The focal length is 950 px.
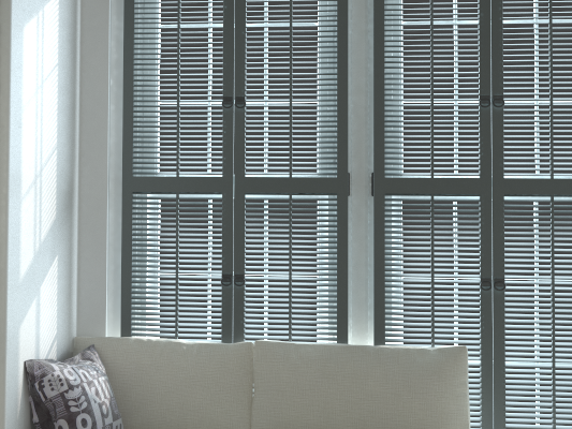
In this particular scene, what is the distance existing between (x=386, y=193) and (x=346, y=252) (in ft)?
0.88

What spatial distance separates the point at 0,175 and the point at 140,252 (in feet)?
3.09

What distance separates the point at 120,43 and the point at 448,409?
183 cm

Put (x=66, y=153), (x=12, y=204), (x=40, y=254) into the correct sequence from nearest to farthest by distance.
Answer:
(x=12, y=204) < (x=40, y=254) < (x=66, y=153)

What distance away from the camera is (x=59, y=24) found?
3351mm

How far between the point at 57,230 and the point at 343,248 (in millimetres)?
1056

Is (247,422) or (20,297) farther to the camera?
(247,422)

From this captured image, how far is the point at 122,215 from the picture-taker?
3.63 metres

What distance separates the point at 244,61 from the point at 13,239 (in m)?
1.16

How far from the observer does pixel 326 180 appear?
141 inches

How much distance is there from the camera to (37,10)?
3.09 metres

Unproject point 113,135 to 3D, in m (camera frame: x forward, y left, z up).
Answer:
(3.68, 0.68, 0.31)

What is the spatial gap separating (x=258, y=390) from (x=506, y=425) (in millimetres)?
913

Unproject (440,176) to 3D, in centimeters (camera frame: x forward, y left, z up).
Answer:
(363, -58, 15)

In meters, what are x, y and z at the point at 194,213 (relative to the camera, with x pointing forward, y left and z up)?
(3.62, 0.35, 0.00)

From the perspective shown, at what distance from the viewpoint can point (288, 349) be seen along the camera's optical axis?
11.6 feet

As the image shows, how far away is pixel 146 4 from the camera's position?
12.0 feet

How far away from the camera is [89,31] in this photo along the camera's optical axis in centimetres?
364

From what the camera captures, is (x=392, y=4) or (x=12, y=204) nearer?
(x=12, y=204)

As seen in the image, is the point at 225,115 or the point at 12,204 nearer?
the point at 12,204

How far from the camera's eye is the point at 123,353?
11.7 feet

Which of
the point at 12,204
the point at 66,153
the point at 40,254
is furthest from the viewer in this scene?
the point at 66,153

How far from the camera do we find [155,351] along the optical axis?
3.57 meters
